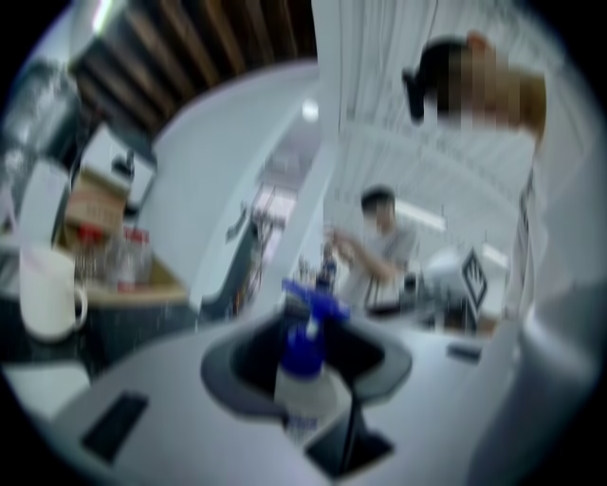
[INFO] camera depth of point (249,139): 73 cm
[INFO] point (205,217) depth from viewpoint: 63 cm
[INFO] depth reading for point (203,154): 76 cm
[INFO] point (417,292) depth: 14 cm
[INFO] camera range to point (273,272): 138 cm
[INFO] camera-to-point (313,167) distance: 162 cm
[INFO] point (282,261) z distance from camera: 139 cm
